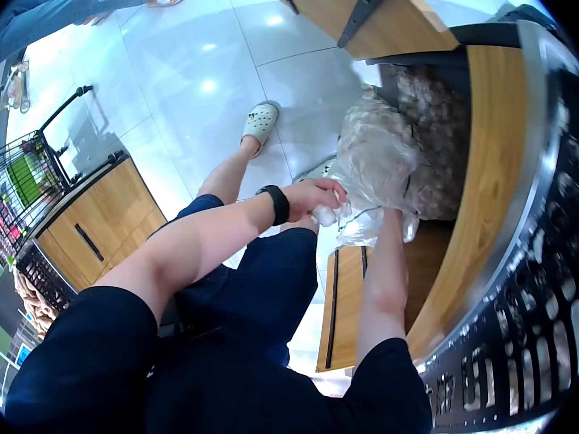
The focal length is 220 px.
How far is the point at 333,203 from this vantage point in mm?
376

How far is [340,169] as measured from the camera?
0.43 metres

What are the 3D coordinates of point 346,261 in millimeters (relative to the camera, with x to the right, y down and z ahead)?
(301, 230, 1117)

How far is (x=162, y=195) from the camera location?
4.044 feet

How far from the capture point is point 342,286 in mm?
1020

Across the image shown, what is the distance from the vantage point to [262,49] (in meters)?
0.67

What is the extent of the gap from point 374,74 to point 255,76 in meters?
0.47

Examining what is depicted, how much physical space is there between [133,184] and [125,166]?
5.09 inches

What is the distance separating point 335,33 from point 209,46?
0.52m

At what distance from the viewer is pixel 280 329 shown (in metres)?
0.44

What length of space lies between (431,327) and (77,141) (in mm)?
2297

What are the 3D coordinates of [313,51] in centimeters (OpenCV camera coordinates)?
(9.8, -60.8, 64.6)

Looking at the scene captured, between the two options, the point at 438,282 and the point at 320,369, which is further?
the point at 320,369

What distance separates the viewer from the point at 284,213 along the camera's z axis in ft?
1.19

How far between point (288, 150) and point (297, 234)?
1.514 feet

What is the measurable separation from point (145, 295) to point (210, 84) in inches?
36.16

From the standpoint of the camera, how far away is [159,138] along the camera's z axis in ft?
3.28

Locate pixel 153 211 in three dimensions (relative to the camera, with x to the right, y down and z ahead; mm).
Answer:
(-882, -34, 1252)

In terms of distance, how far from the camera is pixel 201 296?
408mm
